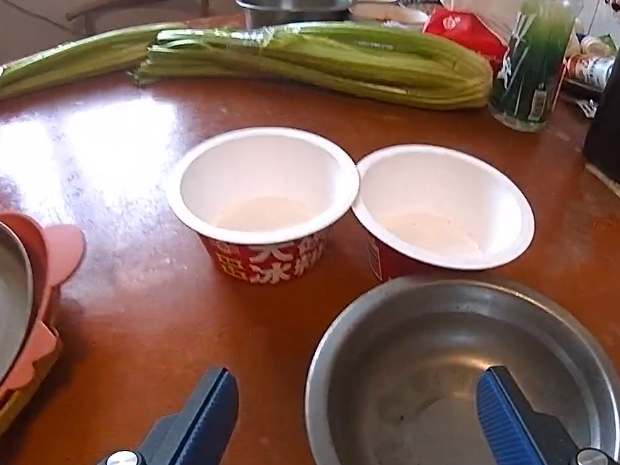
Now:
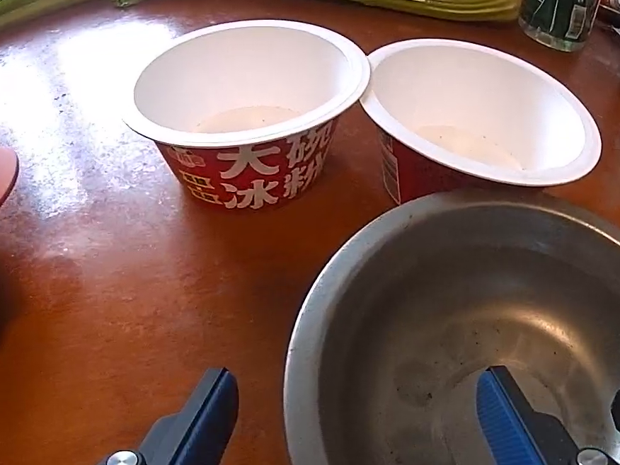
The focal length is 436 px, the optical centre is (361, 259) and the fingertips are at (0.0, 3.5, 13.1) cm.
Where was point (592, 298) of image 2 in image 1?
[526, 348]
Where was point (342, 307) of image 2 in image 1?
[342, 353]
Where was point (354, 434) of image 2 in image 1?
[351, 440]
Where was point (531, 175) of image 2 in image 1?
[480, 257]
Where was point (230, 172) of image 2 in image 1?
[257, 258]
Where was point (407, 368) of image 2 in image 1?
[386, 398]
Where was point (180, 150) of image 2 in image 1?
[221, 242]
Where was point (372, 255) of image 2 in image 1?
[363, 318]
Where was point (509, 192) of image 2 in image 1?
[461, 274]
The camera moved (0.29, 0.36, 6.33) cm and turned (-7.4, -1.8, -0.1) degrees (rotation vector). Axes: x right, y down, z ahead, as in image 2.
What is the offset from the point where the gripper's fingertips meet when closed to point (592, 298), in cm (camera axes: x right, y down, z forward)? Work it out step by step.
Same point in image 1: (526, 348)
Lens distortion: too large to triangulate
Depth ≈ 14.8 cm
Right of the camera ≈ 8.8 cm
Down from the camera ≈ 1.5 cm
From the fingertips = (right, down, depth) - fingertips = (8.8, 1.5, 14.8) - (0.0, 3.5, 13.1) = (8.8, -2.0, 1.7) cm
Between the fingers? no
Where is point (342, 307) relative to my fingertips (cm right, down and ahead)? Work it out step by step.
Same point in image 1: (342, 353)
Lens distortion: too large to triangulate
Depth ≈ 11.7 cm
Right of the camera = (x - centre x) · depth / focal length = (342 - 361) · 11.7 / 436 = -0.5 cm
Down from the camera = (y - centre y) · depth / focal length = (307 - 259) · 11.7 / 436 = 1.3 cm
From the fingertips = (right, down, depth) - fingertips = (-0.5, 1.3, 11.7) - (0.0, 3.5, 13.1) = (-0.5, -2.2, -1.4) cm
Between the fingers? no
